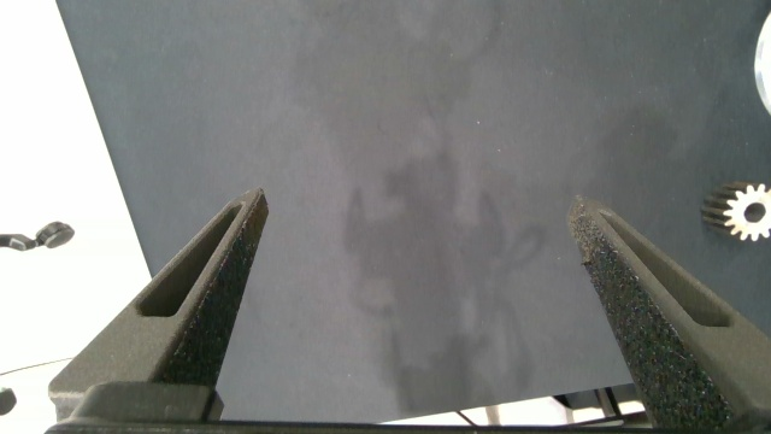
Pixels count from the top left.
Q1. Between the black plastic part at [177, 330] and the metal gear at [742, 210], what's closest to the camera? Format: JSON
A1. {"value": "black plastic part"}

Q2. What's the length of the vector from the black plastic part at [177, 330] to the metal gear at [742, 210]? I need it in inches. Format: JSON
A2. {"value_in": 14.9}

